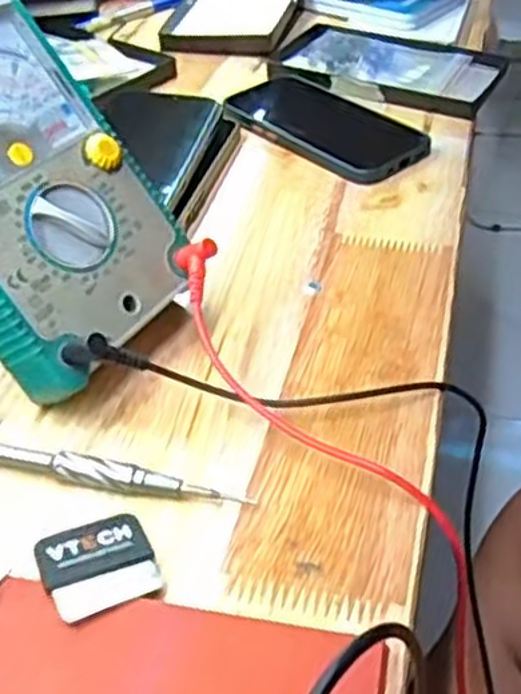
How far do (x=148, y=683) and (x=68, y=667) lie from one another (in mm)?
27

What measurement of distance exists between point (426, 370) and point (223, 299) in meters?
0.113

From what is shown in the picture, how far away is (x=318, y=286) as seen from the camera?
47.0cm

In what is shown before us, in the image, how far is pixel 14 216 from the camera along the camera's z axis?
38.4cm

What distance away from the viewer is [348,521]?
0.356 metres

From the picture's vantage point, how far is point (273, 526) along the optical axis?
1.173 feet

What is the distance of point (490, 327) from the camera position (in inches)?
60.83

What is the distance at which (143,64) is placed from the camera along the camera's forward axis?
0.689 m

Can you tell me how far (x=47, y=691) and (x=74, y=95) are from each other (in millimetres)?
260

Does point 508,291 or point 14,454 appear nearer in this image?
point 14,454

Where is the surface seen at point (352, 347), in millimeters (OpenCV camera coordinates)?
(46, -1, 434)

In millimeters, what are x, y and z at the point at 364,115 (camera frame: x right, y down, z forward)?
(75, -169, 614)

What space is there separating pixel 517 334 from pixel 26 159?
127.4 centimetres

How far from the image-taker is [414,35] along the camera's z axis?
738 mm

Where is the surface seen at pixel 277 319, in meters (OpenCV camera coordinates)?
(0.009, -0.015, 0.451)

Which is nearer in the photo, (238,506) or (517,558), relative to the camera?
(238,506)

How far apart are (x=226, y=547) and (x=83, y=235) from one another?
0.502ft

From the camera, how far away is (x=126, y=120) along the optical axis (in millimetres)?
565

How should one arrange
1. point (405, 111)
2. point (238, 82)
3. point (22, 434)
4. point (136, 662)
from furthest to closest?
point (238, 82) > point (405, 111) > point (22, 434) > point (136, 662)

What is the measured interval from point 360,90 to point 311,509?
0.389 m

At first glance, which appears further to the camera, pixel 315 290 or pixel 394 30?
pixel 394 30

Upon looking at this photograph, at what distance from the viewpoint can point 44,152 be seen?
1.313 feet

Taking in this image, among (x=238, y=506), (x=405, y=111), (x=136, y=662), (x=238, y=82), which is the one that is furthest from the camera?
(x=238, y=82)
